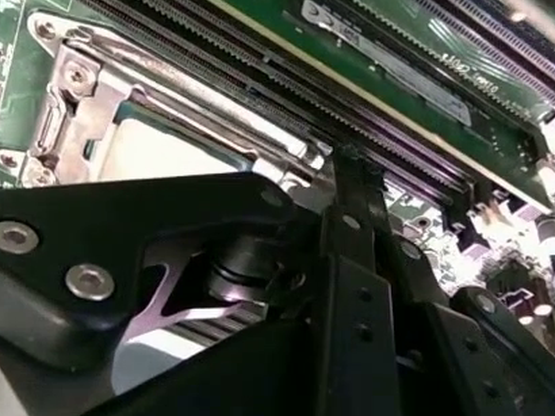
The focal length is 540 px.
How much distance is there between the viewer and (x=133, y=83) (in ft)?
0.491

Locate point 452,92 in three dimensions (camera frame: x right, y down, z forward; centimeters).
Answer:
(4.4, -2.9, 13.4)

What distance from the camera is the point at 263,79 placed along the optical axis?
5.71 inches

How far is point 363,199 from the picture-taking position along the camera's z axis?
0.132 m

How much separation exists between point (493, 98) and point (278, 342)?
9.7 centimetres

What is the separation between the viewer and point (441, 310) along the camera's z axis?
3.73 inches

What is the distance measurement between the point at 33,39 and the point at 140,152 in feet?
0.135

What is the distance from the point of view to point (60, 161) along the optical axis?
173mm

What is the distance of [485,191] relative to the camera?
0.497ft

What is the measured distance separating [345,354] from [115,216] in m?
0.042

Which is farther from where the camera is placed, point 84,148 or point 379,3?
point 84,148

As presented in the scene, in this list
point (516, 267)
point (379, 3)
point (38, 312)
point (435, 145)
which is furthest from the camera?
point (516, 267)

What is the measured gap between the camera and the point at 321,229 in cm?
11.2

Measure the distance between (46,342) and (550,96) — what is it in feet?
0.397

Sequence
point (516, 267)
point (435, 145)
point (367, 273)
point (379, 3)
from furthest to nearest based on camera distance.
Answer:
point (516, 267) > point (435, 145) > point (379, 3) > point (367, 273)

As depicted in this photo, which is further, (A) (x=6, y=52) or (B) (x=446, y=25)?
(A) (x=6, y=52)

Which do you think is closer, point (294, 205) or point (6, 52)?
point (294, 205)

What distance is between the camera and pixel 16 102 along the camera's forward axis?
0.548 feet

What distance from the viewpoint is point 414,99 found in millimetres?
119

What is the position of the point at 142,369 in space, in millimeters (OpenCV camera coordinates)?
(-60, 72, 242)

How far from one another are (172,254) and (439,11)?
0.078m

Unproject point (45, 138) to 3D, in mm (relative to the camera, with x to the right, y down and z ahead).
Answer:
(-71, -21, 168)

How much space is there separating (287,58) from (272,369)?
0.287 ft
